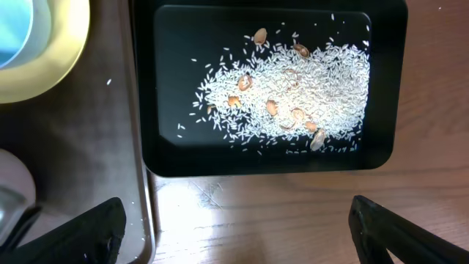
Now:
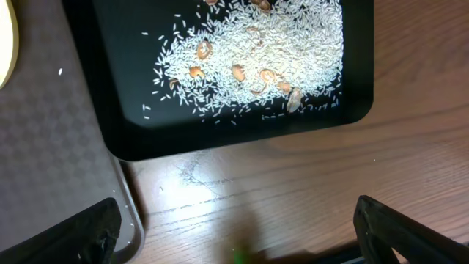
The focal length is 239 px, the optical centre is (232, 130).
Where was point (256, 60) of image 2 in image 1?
[290, 99]
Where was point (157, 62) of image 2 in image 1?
[199, 87]
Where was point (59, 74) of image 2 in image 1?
[107, 84]
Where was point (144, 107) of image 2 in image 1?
[179, 126]
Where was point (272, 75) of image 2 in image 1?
[302, 114]
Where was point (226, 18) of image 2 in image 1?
[268, 58]
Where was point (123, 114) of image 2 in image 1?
[159, 130]
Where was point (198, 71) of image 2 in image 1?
[236, 101]
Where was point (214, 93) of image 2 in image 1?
[246, 123]
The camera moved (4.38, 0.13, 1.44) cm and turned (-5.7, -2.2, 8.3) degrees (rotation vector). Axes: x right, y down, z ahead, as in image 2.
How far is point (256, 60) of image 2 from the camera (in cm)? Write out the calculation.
In image 1: (290, 99)
Lens distortion: small
Without the rotation = (290, 99) rotated by (5.7, 2.2, -8.3) degrees = (294, 65)
Disparity in x = 294 - 256 = 38 px
Pixels from centre = 294 - 232 = 62 px
Depth = (focal length × move right - pixels from centre × move ahead) / disparity = (239 × 4.38 - 62 × 1.44) / 38 = (1046.82 - 89.28) / 38 = 957.54 / 38 = 25.2 cm
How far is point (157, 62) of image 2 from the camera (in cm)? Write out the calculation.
In image 1: (199, 87)
Lens distortion: small
Without the rotation = (199, 87) rotated by (5.7, 2.2, -8.3) degrees = (200, 67)
Disparity in x = 200 - 157 = 43 px
Pixels from centre = 200 - 232 = -32 px
Depth = (focal length × move right - pixels from centre × move ahead) / disparity = (239 × 4.38 - (-32) × 1.44) / 43 = (1046.82 - (-46.08)) / 43 = 1092.9 / 43 = 25.4 cm
